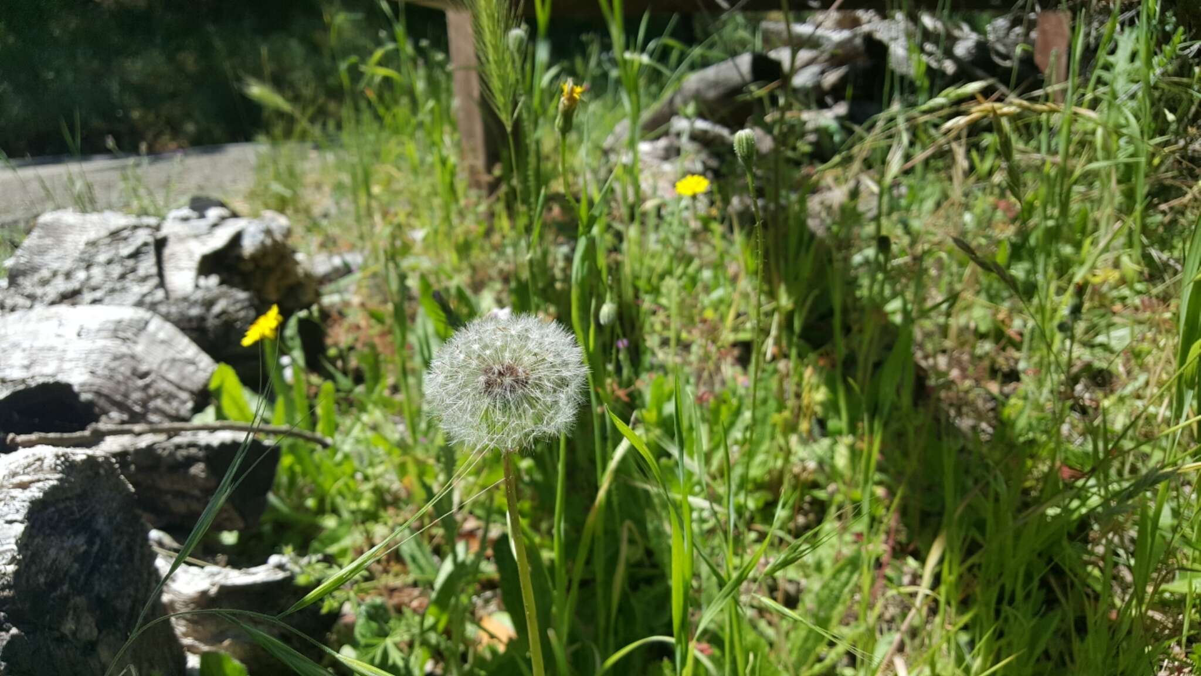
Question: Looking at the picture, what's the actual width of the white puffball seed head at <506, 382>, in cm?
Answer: 5.1 cm.

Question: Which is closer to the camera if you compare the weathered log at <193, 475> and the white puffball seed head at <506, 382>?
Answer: The white puffball seed head.

